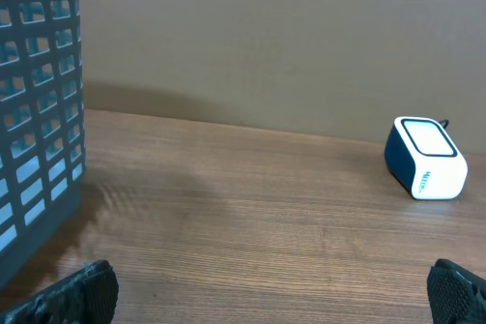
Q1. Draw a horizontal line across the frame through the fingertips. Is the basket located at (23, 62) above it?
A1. Yes.

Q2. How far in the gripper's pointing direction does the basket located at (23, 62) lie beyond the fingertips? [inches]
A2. About 6.6 in along the axis.

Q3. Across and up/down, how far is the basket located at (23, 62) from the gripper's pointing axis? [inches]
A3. The gripper should go 7.2 in left and 1.6 in up.

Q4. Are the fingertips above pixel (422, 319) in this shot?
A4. Yes.

